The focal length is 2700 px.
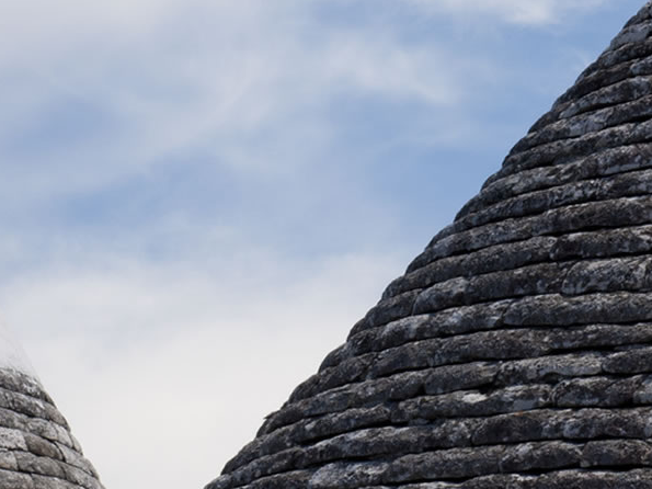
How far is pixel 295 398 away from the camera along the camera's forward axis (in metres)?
10.3

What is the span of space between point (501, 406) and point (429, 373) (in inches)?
18.9

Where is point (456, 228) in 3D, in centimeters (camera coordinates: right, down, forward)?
(49, -6, 1023)

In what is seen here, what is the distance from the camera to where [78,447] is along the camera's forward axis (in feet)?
54.6

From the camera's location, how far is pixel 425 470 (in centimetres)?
911

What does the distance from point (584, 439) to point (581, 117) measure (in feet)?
5.99

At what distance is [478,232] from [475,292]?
400mm

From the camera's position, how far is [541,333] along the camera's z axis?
9243 mm

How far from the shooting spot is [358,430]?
957 centimetres

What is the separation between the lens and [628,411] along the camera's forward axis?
8.74 metres

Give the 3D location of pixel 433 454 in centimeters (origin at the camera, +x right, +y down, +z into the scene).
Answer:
(36, 71, 915)

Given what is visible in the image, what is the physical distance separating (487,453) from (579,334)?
1.72 ft

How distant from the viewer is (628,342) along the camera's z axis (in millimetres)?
8969

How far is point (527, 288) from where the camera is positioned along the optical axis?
9.49 meters

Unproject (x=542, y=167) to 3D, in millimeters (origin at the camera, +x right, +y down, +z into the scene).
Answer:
(810, -289, 10082)

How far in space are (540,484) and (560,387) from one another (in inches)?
16.6

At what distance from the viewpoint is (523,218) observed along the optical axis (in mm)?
9866

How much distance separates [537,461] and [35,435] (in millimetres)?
7782
